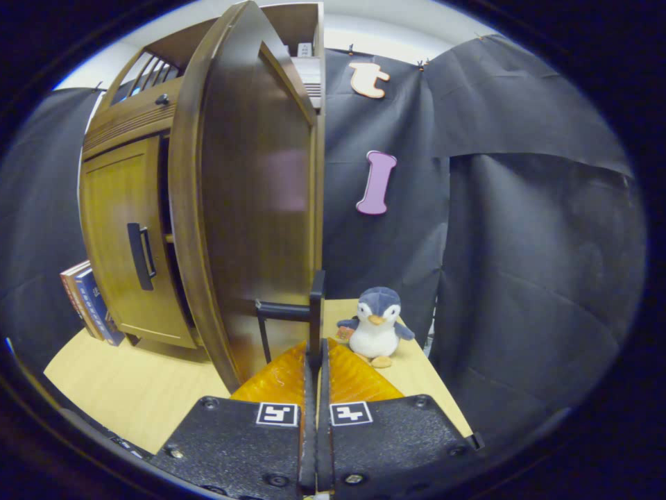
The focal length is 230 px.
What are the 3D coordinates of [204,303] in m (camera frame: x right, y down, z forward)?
(-0.061, 0.029, 0.090)

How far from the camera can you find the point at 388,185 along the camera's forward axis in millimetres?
879

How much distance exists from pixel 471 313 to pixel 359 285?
524mm

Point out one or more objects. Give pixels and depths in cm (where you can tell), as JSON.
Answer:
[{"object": "open door", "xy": [250, 201]}, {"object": "toy penguin", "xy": [375, 330], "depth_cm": 47.4}]

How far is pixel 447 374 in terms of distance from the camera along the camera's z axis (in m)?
0.733

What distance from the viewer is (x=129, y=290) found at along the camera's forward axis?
32.9 cm

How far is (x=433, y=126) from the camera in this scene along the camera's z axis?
31.27 inches

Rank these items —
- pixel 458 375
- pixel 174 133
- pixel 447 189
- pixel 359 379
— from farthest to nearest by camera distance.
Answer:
pixel 447 189 > pixel 458 375 > pixel 359 379 > pixel 174 133

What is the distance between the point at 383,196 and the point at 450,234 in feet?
1.116

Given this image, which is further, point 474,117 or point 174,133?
point 474,117

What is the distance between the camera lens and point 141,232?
27.8 centimetres

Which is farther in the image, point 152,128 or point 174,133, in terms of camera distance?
point 152,128

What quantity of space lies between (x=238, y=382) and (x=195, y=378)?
18.20 inches

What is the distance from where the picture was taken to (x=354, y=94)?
28.65 inches

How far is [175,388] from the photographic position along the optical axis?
32.3 centimetres

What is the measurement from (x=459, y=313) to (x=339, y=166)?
0.820m

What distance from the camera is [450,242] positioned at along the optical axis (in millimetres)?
856

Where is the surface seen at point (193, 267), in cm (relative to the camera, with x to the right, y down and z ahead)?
(-6.2, 0.8, 8.4)
